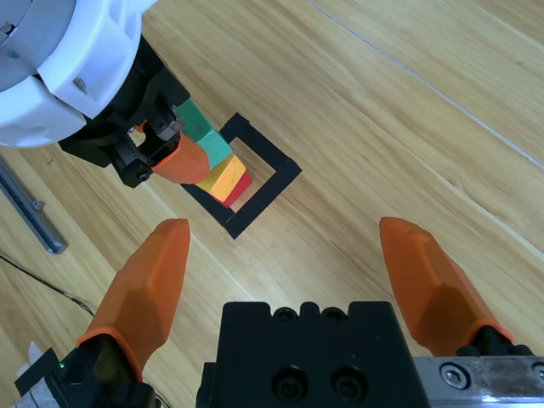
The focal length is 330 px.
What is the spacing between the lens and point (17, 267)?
0.388 meters

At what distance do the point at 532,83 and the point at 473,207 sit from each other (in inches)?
5.49

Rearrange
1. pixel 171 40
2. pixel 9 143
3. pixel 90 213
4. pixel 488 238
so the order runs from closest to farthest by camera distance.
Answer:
pixel 9 143 < pixel 488 238 < pixel 90 213 < pixel 171 40

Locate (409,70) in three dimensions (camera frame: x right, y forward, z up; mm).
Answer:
(146, 350, 148)

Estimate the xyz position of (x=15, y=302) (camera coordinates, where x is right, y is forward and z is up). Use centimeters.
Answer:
(-29.5, 38.0, -10.5)

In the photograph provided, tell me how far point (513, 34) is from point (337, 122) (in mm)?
199

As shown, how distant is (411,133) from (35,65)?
320mm

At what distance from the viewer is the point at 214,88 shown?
1.267 ft

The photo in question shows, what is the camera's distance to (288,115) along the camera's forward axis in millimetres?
365

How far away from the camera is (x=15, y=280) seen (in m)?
0.385

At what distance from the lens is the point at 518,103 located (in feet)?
1.065

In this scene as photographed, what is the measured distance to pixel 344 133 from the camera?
0.350 metres

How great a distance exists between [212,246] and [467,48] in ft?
1.107

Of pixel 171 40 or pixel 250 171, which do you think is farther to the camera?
pixel 171 40

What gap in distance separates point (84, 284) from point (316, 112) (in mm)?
319

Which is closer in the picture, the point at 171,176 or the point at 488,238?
the point at 171,176

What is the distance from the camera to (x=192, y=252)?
1.165 ft

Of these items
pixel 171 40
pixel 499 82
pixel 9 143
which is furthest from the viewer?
pixel 171 40

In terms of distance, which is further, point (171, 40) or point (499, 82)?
point (171, 40)

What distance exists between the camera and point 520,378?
0.070 meters

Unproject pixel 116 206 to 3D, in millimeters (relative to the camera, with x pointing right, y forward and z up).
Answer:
(-179, 380, 6)

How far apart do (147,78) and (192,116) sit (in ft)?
0.240

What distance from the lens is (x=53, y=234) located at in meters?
0.381
